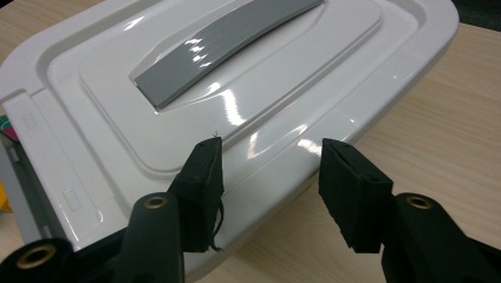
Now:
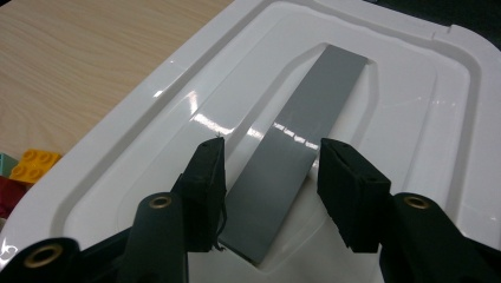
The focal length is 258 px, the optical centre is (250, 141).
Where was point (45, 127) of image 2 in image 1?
hidden
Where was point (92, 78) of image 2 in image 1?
hidden
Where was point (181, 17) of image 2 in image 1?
out of view
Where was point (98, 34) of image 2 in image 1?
hidden
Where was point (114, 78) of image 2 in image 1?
hidden
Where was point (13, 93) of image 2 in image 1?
hidden
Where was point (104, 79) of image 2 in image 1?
hidden
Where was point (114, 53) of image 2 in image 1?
hidden
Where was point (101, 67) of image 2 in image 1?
hidden
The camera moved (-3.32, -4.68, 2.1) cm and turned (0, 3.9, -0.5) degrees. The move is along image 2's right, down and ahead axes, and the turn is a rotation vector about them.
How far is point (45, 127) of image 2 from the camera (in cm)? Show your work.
In image 1: hidden, so can't triangulate
Depth by eye: about 27.9 cm
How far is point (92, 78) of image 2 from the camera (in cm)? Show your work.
In image 1: hidden, so can't triangulate
Depth by eye: about 31.5 cm
